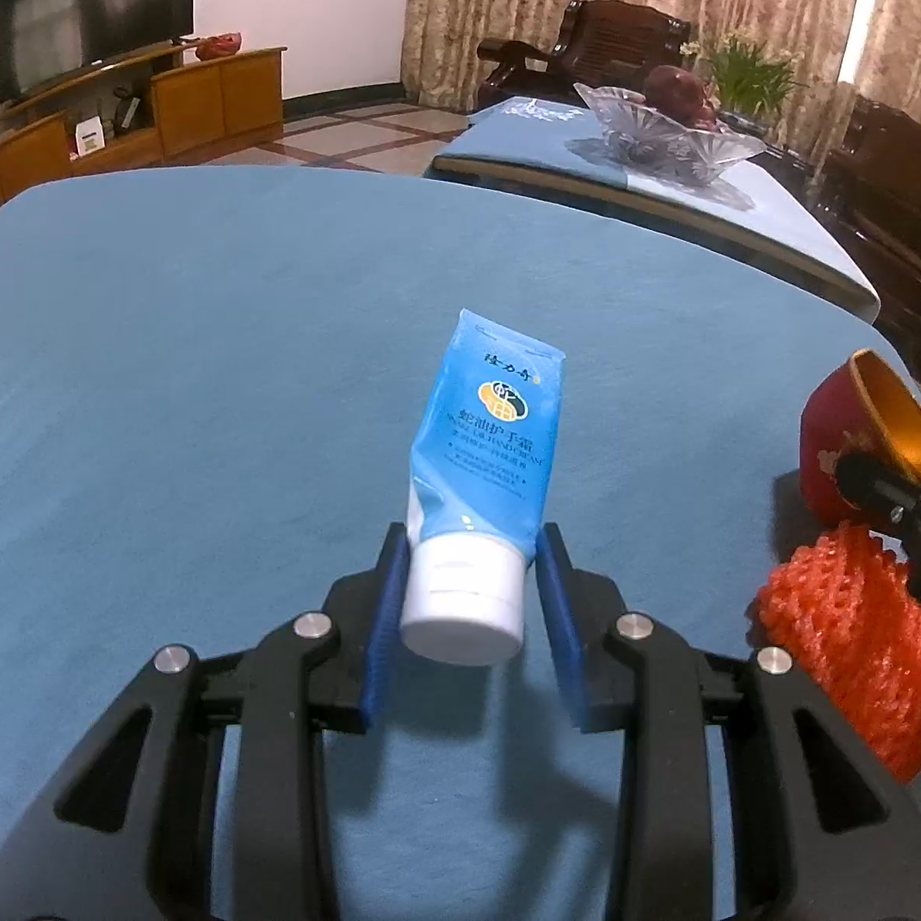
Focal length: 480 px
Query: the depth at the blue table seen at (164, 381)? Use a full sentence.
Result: Relative to the camera, the blue table sits at a depth of 193 mm.
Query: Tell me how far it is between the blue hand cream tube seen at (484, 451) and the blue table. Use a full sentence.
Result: The distance from the blue hand cream tube to the blue table is 167 mm.
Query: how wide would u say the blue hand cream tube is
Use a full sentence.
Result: The width across the blue hand cream tube works out to 36 mm.
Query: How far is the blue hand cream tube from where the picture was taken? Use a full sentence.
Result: The blue hand cream tube has a depth from the camera of 128 mm.
